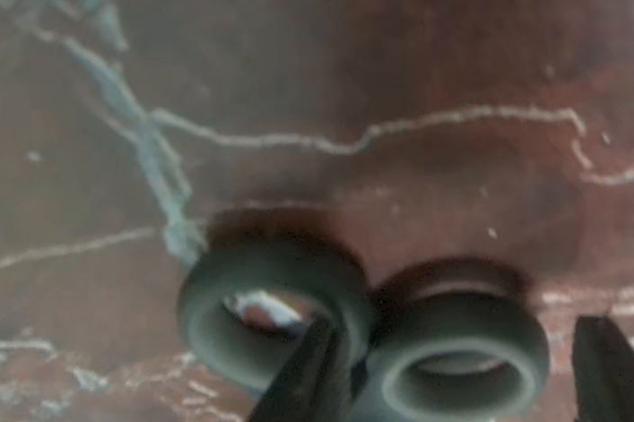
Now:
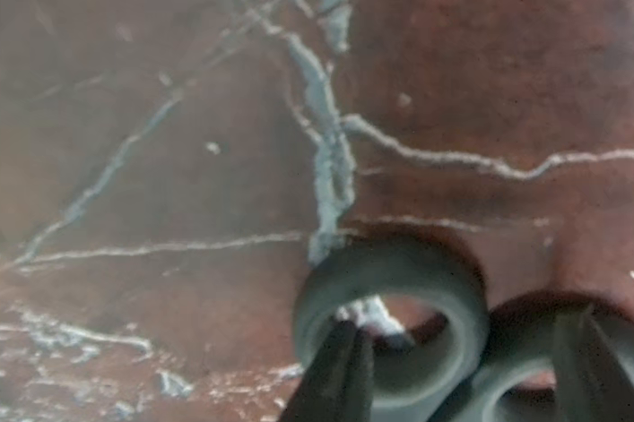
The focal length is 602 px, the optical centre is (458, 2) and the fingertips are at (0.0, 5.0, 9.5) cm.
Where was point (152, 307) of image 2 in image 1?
[39, 312]
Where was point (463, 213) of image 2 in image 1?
[302, 192]
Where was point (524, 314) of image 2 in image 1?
[402, 285]
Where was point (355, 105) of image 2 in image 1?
[156, 100]
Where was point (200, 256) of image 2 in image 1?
[65, 261]
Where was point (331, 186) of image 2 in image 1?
[164, 181]
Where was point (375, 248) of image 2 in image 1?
[239, 243]
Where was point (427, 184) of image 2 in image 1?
[256, 168]
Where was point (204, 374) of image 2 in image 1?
[113, 367]
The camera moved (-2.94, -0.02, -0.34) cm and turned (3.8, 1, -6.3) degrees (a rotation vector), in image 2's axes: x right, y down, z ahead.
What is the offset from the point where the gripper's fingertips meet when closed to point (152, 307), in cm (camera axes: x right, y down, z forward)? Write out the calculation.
Match in image 1: (39, 312)
Lens distortion: small
With the camera's turn undone = (39, 312) rotated by (-3.8, -1, 6.3) degrees = (-27, 317)
Shift in x = -27 − 152 = -179 px
Pixels from centre = -27 − 458 = -485 px
Depth = (focal length × move right − pixels from centre × move ahead) / shift = (602 × (-2.94) − (-485) × (-0.34)) / (-179) = (-1769.88 − 164.9) / (-179) = -1934.78 / (-179) = 10.8 cm
Right of the camera ≈ -5.5 cm
Down from the camera ≈ 5.1 cm
From the fingertips = (right, down, depth) − fingertips = (-5.5, 5.1, 10.8) − (0.0, 5.0, 9.5) = (-5.5, 0.1, 1.3) cm
Between the fingers? no
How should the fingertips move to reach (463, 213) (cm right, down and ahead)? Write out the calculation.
Match in image 1: (302, 192)
Lens distortion: small
With the camera's turn undone = (302, 192) rotated by (-3.8, -1, 6.3) degrees = (264, 218)
Shift in x = 264 − 463 = -199 px
Pixels from centre = 264 − 458 = -194 px
Depth = (focal length × move right − pixels from centre × move ahead) / shift = (602 × (-2.94) − (-194) × (-0.34)) / (-199) = (-1769.88 − 65.96) / (-199) = -1835.84 / (-199) = 9.2 cm
Right of the camera ≈ 0.1 cm
Down from the camera ≈ 3.0 cm
From the fingertips = (right, down, depth) − fingertips = (0.1, 3.0, 9.2) − (0.0, 5.0, 9.5) = (0.1, -2.0, -0.3) cm
Between the fingers? no
